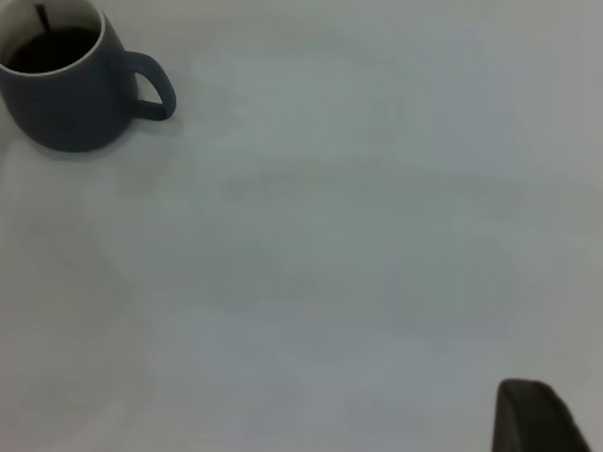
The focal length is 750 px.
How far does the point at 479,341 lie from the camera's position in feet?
1.663

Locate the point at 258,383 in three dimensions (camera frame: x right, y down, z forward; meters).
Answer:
(-0.028, 0.104, 0.494)

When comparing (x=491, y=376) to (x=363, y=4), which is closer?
(x=491, y=376)

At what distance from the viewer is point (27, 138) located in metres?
0.596

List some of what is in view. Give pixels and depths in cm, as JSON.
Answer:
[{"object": "whole cup", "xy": [64, 79], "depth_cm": 51.0}]

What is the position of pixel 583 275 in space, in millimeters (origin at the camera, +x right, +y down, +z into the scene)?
(198, 35, 531)

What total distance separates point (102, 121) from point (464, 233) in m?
0.281

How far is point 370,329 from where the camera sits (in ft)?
1.680

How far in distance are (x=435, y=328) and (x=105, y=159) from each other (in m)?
0.282

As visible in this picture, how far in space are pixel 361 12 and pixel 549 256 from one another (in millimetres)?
271

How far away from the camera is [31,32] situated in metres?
0.549

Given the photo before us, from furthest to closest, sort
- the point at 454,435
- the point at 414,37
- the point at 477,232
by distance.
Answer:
1. the point at 414,37
2. the point at 477,232
3. the point at 454,435

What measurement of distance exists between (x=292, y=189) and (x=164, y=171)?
0.100 meters

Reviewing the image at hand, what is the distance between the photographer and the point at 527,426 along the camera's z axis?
106mm

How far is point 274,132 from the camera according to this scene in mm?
596

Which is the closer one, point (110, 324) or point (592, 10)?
point (110, 324)

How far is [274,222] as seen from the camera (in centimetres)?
55.5

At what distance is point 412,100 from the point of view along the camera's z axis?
610mm
